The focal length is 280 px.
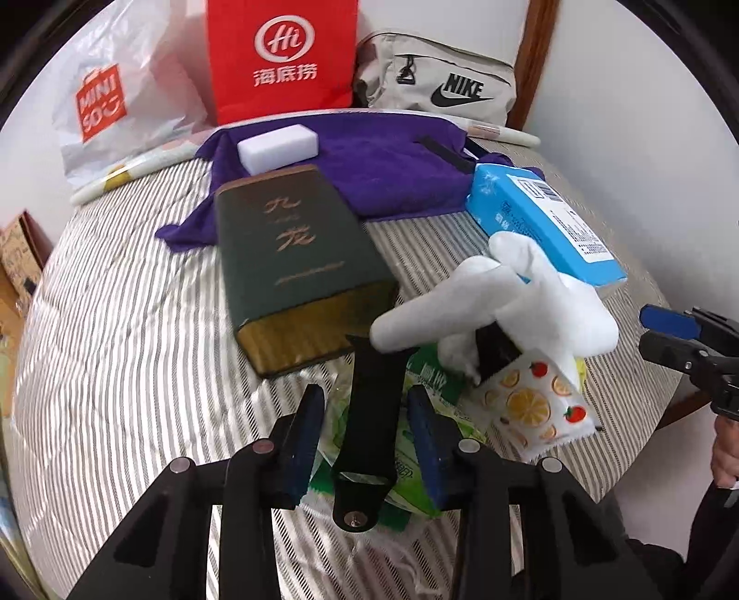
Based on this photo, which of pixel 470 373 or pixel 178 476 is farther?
pixel 470 373

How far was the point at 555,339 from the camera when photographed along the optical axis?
11.6cm

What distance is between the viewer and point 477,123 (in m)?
0.397

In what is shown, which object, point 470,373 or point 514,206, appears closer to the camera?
point 470,373

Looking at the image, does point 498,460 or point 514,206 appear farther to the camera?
point 514,206

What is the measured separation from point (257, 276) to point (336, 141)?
0.302m

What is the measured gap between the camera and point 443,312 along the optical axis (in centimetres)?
12.2

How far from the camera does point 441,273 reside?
0.218 meters

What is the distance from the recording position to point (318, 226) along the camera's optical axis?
0.454 ft

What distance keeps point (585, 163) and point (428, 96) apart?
428 millimetres

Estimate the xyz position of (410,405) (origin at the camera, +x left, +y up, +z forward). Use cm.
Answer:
(-1.8, -3.4, 11.0)

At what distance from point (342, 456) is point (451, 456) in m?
0.049

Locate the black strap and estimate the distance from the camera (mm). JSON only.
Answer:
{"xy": [370, 416], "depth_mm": 110}

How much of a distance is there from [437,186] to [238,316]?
209 mm

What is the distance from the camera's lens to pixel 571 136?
1.460 ft

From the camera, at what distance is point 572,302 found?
11.4 centimetres

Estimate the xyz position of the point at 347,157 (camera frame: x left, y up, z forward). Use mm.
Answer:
(21, 197, 302)

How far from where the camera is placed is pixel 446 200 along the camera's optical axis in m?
0.249
